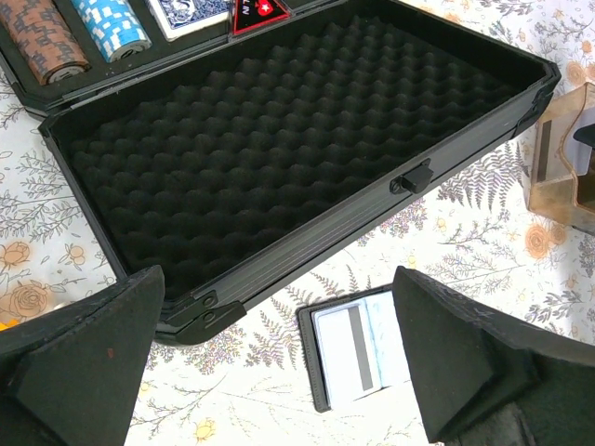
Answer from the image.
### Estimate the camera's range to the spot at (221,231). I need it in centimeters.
23.9 cm

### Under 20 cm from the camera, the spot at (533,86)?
no

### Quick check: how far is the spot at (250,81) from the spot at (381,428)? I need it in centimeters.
36.6 cm

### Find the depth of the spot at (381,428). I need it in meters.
0.414 m

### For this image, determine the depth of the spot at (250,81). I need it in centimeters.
33.8 cm

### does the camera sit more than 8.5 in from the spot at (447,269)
yes

